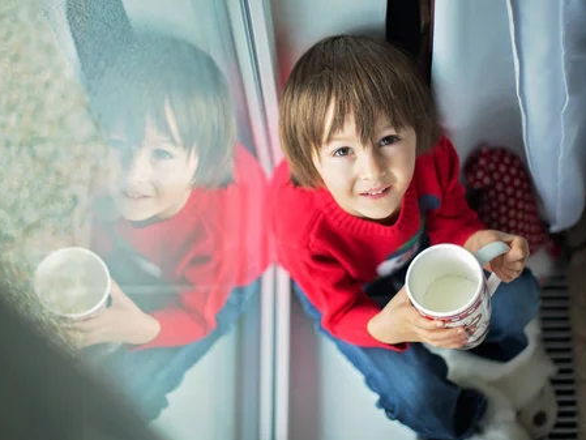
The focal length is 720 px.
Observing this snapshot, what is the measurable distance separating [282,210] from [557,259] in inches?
22.8

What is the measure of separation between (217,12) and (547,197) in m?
0.64

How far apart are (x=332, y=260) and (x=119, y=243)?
48cm

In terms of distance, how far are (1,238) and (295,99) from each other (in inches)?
22.9

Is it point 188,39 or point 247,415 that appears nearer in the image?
point 188,39

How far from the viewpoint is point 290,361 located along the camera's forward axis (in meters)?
1.22

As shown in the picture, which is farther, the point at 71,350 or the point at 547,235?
the point at 547,235

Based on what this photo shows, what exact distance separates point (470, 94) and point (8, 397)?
85cm

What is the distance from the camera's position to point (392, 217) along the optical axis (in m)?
1.06

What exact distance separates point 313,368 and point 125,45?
716 mm

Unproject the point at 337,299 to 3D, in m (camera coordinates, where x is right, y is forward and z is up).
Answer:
(0.06, 1.03, -0.11)

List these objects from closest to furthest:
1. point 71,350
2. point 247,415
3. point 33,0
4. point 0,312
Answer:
point 0,312 < point 71,350 < point 33,0 < point 247,415

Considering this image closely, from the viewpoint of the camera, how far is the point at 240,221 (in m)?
1.15

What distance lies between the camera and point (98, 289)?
0.52 meters

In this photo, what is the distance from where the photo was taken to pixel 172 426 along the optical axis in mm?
684

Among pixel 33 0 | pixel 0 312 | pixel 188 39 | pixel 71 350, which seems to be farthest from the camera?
pixel 188 39

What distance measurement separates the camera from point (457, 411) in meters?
1.18

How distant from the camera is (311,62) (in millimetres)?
910

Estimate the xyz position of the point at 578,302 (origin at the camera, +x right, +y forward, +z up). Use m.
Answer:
(0.53, 1.34, -0.15)

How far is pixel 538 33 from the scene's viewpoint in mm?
882

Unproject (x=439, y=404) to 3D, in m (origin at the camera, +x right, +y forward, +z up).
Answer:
(0.23, 1.13, -0.29)

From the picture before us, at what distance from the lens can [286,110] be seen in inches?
36.7

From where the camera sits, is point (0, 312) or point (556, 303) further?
point (556, 303)
